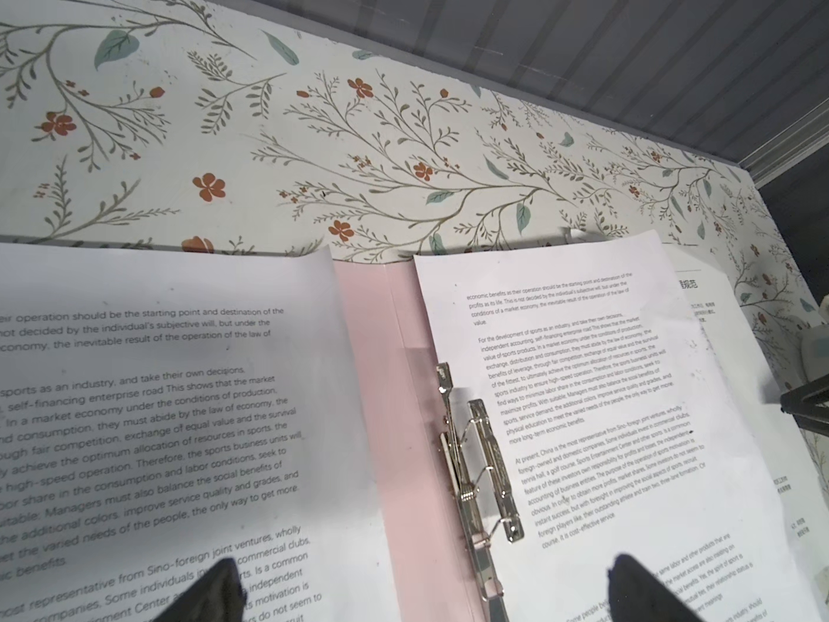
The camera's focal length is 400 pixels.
How far is the fingertip position from the metal clip at <465, 486>? Say it as you would aloud.
One hundred twenty-two millimetres.

